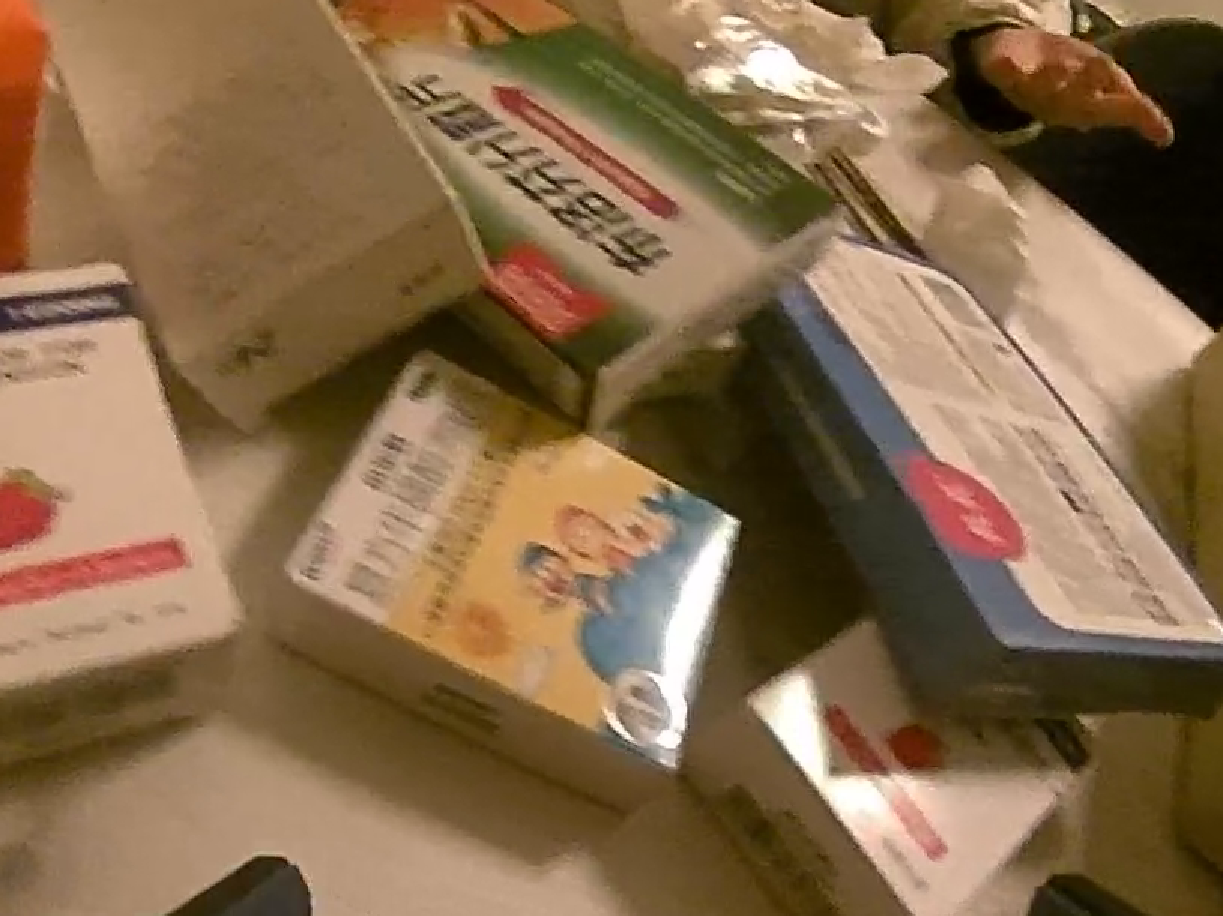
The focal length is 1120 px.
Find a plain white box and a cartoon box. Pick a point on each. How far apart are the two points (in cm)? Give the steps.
Plain white box: pixel (242, 137), depth: about 19.7 cm
Cartoon box: pixel (513, 580), depth: about 20.0 cm
Gap across the image: about 10.5 cm
Depth gap = 20.0 - 19.7 = 0.3 cm
Straight-line distance = sqrt(gap across the image^2 + depth gap^2) = sqrt(10.5^2 + 0.3^2) = 10.5 cm
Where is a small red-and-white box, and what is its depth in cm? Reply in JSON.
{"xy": [873, 798], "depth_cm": 20.5}
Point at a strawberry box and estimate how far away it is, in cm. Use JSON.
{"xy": [24, 505], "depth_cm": 15.1}
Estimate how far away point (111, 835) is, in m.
0.161
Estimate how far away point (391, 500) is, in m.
0.196
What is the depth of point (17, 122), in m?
0.163
